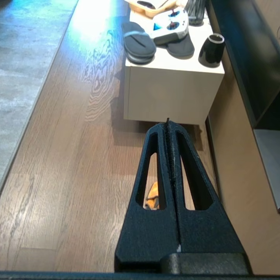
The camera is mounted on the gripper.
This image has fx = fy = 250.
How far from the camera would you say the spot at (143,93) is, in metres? 1.038 m.
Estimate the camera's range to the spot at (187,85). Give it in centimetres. 100.1 cm.
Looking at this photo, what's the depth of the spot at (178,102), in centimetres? 107.3 cm.
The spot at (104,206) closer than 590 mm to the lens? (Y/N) N.
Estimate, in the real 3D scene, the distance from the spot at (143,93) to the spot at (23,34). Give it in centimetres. 117.0 cm.
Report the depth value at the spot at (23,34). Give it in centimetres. 170.0 cm.
